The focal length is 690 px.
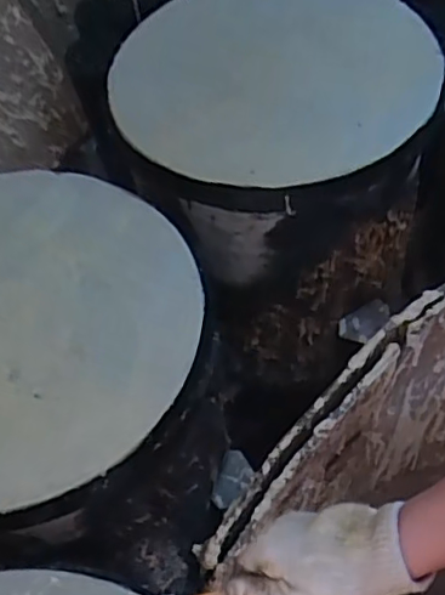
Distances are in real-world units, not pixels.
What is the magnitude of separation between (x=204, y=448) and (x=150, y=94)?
0.41m

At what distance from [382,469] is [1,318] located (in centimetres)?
84.7

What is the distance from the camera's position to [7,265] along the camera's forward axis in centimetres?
71.3

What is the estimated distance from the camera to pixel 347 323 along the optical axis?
0.99m

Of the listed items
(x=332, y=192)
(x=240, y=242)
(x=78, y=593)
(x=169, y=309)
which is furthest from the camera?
(x=240, y=242)

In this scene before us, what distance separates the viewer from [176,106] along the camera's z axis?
842mm

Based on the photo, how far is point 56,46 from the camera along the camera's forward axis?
5.299 ft

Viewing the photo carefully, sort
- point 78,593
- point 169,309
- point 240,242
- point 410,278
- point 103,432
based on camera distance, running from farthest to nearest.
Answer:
point 410,278
point 240,242
point 169,309
point 103,432
point 78,593

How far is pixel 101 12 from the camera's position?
120.4 centimetres

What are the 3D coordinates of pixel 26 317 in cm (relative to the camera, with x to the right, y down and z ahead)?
(-18.7, 2.2, 67.5)

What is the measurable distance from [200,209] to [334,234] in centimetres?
16.2

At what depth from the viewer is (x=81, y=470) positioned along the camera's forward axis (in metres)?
0.59

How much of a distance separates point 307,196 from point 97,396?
32.0cm

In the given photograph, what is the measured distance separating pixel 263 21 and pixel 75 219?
0.39 m

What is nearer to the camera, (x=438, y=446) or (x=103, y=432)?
(x=103, y=432)

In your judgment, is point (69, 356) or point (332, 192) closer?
point (69, 356)

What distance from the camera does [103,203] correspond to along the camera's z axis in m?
0.76

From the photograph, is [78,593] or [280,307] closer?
[78,593]

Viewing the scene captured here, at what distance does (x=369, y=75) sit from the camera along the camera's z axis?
0.92 meters

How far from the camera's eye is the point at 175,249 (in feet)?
2.34

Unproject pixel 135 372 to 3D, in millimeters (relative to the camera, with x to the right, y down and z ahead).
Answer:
(-80, 70, 639)

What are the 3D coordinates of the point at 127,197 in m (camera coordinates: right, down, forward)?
(-0.099, -0.101, 0.769)

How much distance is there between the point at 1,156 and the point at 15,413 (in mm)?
856
